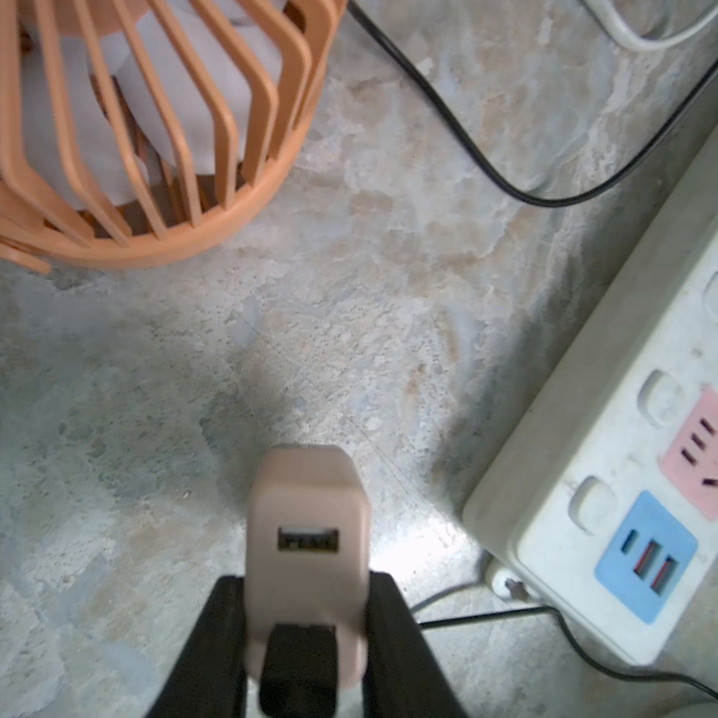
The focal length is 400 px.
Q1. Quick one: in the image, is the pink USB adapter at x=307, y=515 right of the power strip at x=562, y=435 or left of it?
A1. left

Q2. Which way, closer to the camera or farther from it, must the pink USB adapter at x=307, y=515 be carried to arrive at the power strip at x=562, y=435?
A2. farther

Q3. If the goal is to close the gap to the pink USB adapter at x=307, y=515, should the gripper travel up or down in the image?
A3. up

